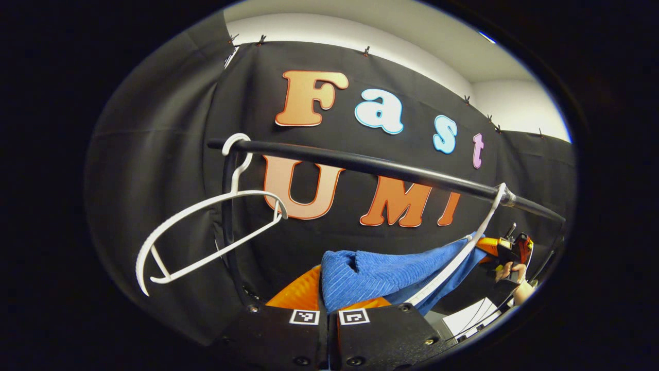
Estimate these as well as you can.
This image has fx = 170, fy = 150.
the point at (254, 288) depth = 28.9 inches.
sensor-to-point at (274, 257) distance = 27.1 inches.
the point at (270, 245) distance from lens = 26.3 inches.
